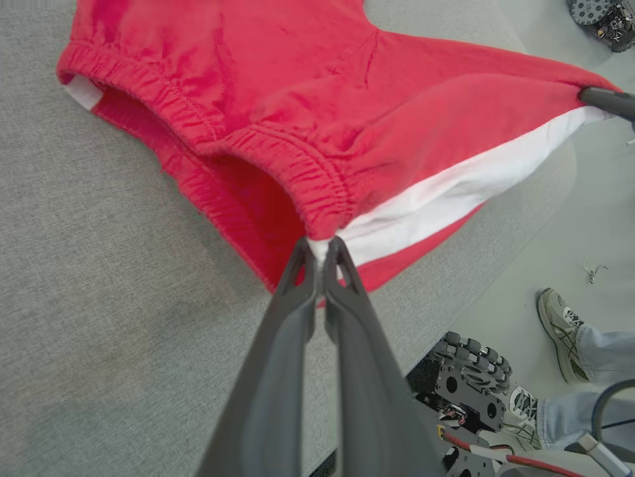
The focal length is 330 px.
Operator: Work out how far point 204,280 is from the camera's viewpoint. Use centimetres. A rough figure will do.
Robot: about 20 cm
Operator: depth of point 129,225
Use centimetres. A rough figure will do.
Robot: about 18 cm
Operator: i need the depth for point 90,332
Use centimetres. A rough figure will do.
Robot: about 17 cm
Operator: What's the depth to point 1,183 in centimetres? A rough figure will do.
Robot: about 16 cm
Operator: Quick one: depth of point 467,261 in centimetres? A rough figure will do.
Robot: about 33 cm
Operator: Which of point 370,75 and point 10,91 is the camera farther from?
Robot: point 370,75
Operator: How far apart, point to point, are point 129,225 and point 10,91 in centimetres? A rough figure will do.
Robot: about 10 cm
